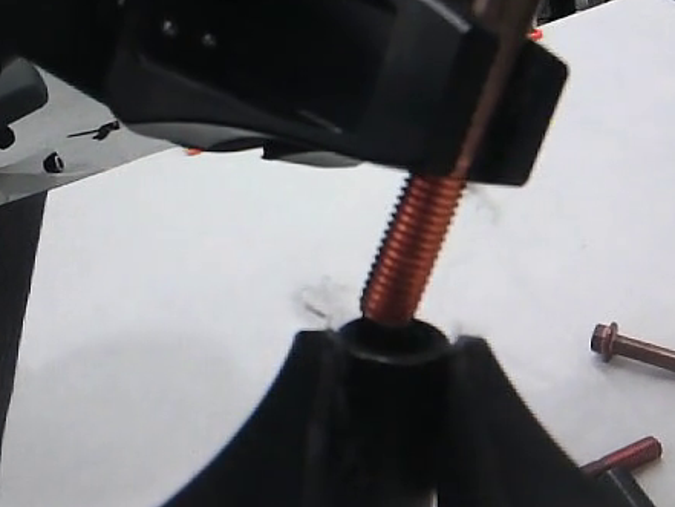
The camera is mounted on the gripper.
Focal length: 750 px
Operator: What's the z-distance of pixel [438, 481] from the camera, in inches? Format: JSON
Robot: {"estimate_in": 4.3}
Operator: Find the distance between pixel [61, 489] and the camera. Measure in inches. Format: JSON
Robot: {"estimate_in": 16.3}
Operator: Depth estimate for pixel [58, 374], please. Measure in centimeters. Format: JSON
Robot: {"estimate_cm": 48.7}
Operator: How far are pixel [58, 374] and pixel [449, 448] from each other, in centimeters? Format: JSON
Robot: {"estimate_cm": 43.1}
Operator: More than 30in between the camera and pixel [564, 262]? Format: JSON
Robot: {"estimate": false}
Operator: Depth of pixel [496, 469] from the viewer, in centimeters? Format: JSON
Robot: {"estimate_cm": 8.3}
